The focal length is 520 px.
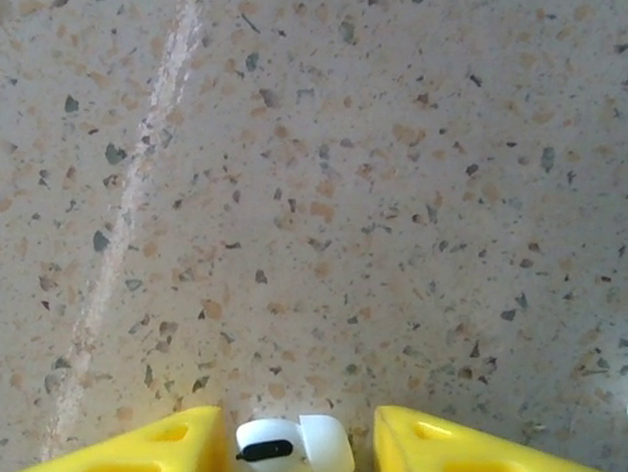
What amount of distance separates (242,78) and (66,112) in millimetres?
34

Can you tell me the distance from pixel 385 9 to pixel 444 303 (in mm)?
55

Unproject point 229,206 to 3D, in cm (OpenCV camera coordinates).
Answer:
(-1.6, -0.5, 9.5)

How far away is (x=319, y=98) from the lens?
3.78 inches

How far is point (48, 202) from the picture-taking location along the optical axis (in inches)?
3.74

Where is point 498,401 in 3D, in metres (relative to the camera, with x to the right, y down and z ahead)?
(0.033, 0.030, 0.095)

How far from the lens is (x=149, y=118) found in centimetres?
9.6

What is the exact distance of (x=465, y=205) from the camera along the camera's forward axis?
9.6cm

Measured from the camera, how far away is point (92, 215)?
0.10 metres

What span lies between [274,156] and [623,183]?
2.52 inches

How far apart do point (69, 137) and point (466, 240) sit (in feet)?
0.25

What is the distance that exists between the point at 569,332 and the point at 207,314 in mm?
66

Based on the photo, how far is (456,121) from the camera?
96 mm

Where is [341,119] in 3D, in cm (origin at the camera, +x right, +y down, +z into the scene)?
(0.5, -2.2, 9.6)

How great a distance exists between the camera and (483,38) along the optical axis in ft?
0.32

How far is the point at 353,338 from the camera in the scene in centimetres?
9.5

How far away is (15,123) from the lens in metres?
0.10
